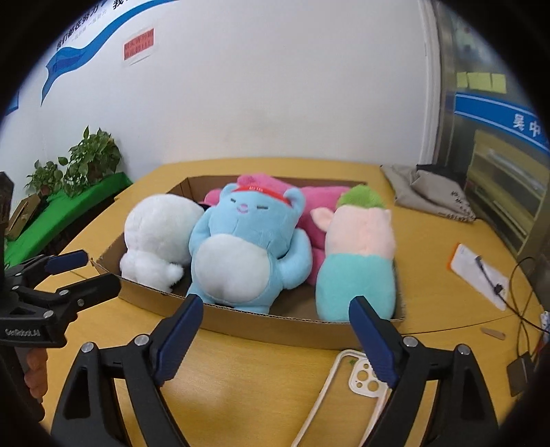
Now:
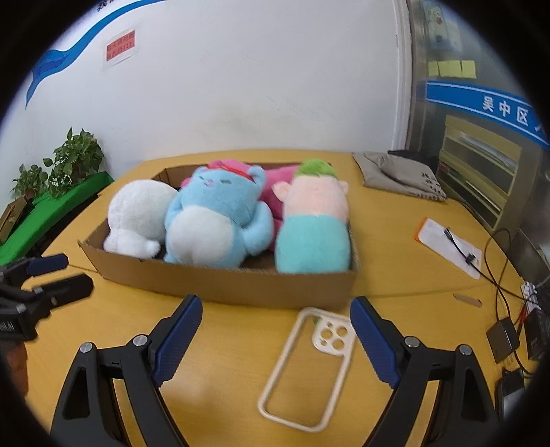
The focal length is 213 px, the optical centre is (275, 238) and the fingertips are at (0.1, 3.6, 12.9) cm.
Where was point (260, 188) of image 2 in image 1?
[299, 214]
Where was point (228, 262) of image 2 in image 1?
[264, 299]
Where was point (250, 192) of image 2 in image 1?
[288, 220]
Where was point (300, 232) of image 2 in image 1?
[346, 273]
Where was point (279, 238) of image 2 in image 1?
[322, 277]
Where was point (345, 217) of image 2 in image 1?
[392, 255]
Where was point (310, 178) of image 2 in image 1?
[357, 210]
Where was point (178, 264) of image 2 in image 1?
[207, 300]
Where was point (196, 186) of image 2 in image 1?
[227, 211]
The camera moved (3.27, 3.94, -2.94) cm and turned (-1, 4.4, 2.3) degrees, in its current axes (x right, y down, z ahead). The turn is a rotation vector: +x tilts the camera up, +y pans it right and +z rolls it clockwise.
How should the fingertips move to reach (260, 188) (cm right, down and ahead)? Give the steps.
Match in image 1: (299, 214)
Lens distortion: small
Corrected for the turn = (299, 214) rotated by (1, -4.4, -2.3) degrees = (282, 210)
Parallax in x = 282 - 260 = 22 px
Pixels from centre = 282 - 275 = 7 px
Depth = (focal length × move right - pixels from centre × move ahead) / parallax = (213 × 3.27 - 7 × (-2.94)) / 22 = (696.51 - (-20.58)) / 22 = 717.09 / 22 = 32.6 cm
Right of the camera ≈ -2.4 cm
Down from the camera ≈ -7.8 cm
Offset = (right, down, depth) - fingertips = (-2.4, -7.8, 32.6) - (0.1, 3.6, 12.9) = (-2.5, -11.4, 19.7) cm
Between the fingers? no
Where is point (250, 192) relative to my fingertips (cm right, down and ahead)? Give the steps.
Match in image 1: (288, 220)
Lens distortion: small
Corrected for the turn = (288, 220) rotated by (1, -4.4, -2.3) degrees = (271, 216)
Parallax in y = 216 - 192 = 24 px
Pixels from centre = 216 - 238 = -22 px
Depth = (focal length × move down - pixels from centre × move ahead) / parallax = (213 × 3.94 - (-22) × (-2.94)) / 24 = (839.22 - 64.68) / 24 = 774.54 / 24 = 32.3 cm
Right of the camera ≈ -3.9 cm
Down from the camera ≈ -7.1 cm
Offset = (right, down, depth) - fingertips = (-3.9, -7.1, 32.3) - (0.1, 3.6, 12.9) = (-4.0, -10.7, 19.4) cm
Between the fingers? no
